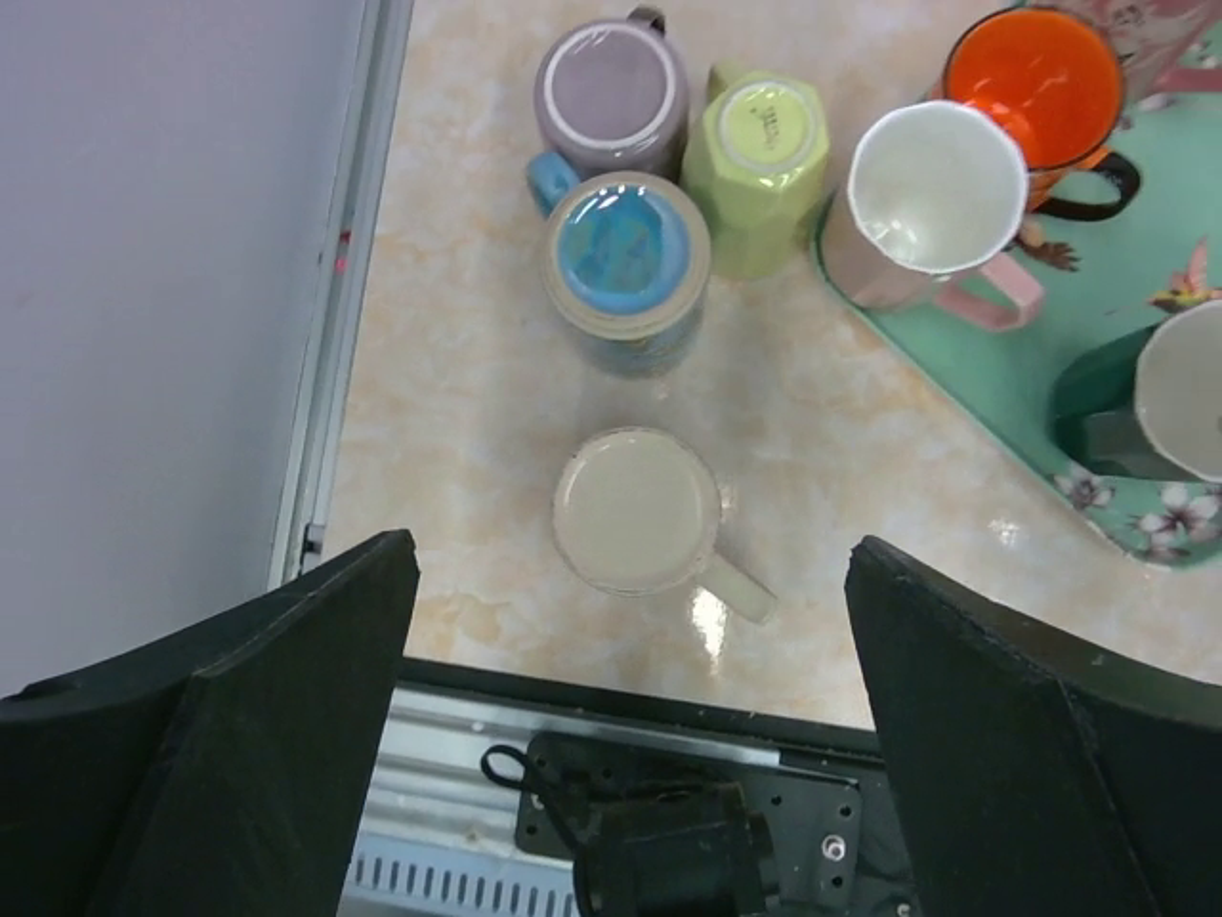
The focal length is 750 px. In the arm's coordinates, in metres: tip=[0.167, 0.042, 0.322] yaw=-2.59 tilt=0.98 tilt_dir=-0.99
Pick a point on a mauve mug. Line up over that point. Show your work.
Mauve mug: pixel (608, 81)
Where the gripper would land: (651, 547)
Error right in the picture ≈ -0.021 m
Error up in the picture ≈ 0.244 m
Picture right, in the arm's axes = (cos(yaw), sin(yaw)) = (cos(-2.59), sin(-2.59)) = (-0.852, -0.524)
Picture up, in the arm's axes = (-sin(yaw), cos(yaw)) = (0.524, -0.852)
Move = error right × picture right + error up × picture up = -0.021 × (-0.852, -0.524) + 0.244 × (0.524, -0.852) = (0.146, -0.197) m
Goal = tip + move = (0.167, 0.042) + (0.146, -0.197) = (0.313, -0.155) m
Distance to move = √(0.146² + (-0.197)²) = 0.245 m
Lined up to begin with (within 0.02 m)? 0.245 ≥ 0.02, so no
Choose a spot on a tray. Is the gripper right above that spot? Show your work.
Tray: pixel (1104, 272)
Where the gripper would land: (651, 547)
Error right in the picture ≈ 0.273 m
Error up in the picture ≈ 0.162 m
Picture right, in the arm's axes = (cos(yaw), sin(yaw)) = (cos(-2.59), sin(-2.59)) = (-0.852, -0.524)
Picture up, in the arm's axes = (-sin(yaw), cos(yaw)) = (0.524, -0.852)
Move = error right × picture right + error up × picture up = 0.273 × (-0.852, -0.524) + 0.162 × (0.524, -0.852) = (-0.148, -0.281) m
Goal = tip + move = (0.167, 0.042) + (-0.148, -0.281) = (0.019, -0.239) m
Distance to move = √((-0.148)² + (-0.281)²) = 0.318 m
Lined up (within 0.02 m)? 0.318 ≥ 0.02, so no
